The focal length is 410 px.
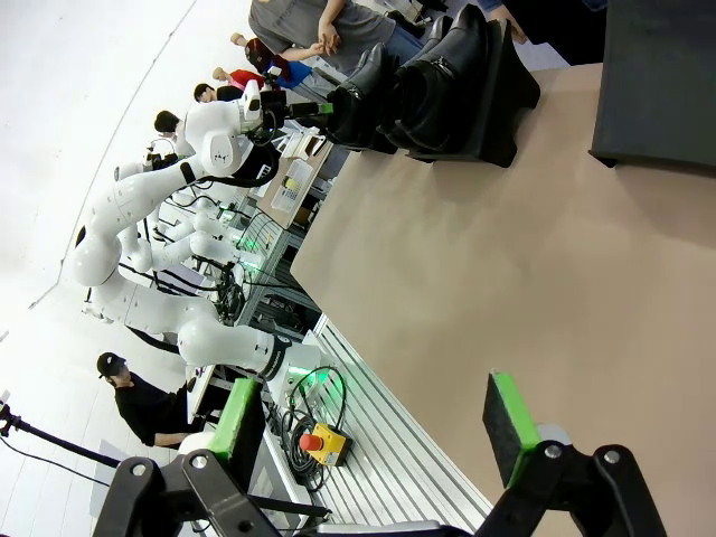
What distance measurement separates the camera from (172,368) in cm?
350.1

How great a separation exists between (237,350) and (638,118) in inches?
37.96

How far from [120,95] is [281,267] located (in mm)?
2530

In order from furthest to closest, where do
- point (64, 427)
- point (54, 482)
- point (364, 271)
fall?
point (64, 427) > point (54, 482) > point (364, 271)

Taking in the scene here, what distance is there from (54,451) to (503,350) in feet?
9.769

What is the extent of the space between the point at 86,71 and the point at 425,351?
4038 mm

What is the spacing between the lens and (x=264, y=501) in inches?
27.16

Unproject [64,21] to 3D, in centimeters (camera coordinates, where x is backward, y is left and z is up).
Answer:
(-257.3, 284.6, 246.1)

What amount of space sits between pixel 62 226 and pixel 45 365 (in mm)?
1367

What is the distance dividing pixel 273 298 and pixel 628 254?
2533mm

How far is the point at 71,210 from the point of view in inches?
122.33

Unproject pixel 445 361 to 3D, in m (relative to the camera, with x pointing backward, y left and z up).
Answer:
(-0.531, -0.118, -0.115)

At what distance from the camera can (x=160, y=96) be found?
3.228 meters

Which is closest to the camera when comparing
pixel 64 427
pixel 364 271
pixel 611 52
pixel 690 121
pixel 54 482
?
pixel 690 121

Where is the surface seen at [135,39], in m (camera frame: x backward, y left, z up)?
(-2.957, 2.110, 2.241)

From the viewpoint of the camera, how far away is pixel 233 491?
0.086m

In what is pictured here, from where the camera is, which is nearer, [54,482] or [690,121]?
[690,121]

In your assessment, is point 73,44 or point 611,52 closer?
point 611,52

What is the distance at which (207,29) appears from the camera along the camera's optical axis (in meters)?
3.214

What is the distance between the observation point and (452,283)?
0.587 meters

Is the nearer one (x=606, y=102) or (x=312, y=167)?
(x=606, y=102)

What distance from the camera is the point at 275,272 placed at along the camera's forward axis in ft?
7.397

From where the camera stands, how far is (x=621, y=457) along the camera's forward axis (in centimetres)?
8.1
